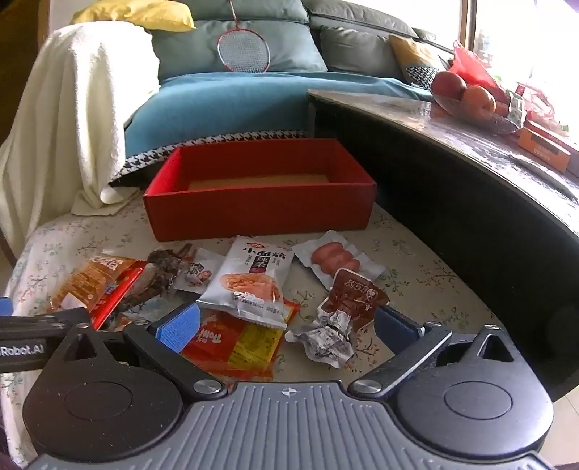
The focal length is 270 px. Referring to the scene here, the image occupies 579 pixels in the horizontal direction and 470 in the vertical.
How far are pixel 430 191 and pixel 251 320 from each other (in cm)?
27.1

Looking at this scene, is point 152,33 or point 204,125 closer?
point 204,125

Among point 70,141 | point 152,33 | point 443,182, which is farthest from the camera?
point 152,33

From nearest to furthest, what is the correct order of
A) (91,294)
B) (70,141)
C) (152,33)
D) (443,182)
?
1. (91,294)
2. (443,182)
3. (70,141)
4. (152,33)

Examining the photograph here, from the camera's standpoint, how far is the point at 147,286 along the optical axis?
9.73 inches

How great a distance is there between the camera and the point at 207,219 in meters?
0.317

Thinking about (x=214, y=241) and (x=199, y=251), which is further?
(x=214, y=241)

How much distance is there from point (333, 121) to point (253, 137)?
15.2cm

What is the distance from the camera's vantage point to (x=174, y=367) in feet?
0.203

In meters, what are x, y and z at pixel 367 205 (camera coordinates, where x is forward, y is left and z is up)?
(0.337, -0.100, 0.051)

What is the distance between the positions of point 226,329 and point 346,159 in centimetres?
31.2

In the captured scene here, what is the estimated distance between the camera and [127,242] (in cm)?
32.4

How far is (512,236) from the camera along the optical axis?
0.214 m

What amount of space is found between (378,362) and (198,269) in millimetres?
200

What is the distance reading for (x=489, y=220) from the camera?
0.239 m

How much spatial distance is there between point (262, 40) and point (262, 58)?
92mm

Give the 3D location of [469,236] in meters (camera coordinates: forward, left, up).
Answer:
(0.274, -0.218, 0.010)

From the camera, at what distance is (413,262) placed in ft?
1.045

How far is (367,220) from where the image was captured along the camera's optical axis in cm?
35.2

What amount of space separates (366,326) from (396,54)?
57.15 inches

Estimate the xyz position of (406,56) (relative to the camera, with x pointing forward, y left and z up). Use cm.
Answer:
(104.2, -60.4, 97.2)

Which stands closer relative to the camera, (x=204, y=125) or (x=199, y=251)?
(x=199, y=251)

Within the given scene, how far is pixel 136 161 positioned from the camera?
38.6cm
